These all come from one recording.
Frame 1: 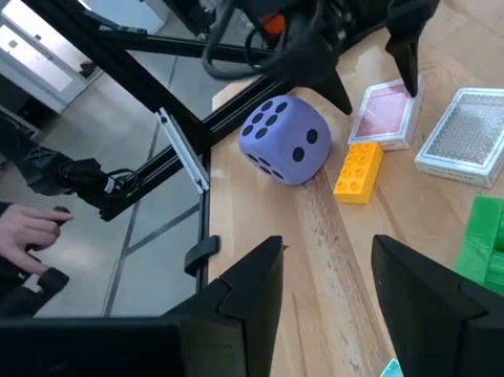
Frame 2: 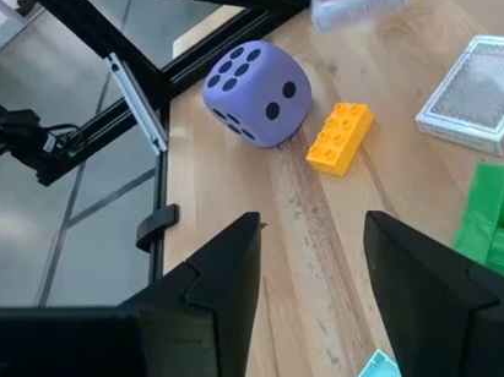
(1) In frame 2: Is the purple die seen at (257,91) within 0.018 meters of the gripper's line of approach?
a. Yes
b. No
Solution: b
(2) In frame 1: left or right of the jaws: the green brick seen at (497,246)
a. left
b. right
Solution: b
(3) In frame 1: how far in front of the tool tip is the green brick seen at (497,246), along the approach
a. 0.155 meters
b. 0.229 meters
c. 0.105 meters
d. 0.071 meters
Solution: c
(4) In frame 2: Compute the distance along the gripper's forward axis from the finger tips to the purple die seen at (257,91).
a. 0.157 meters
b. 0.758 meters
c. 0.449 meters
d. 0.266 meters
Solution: d
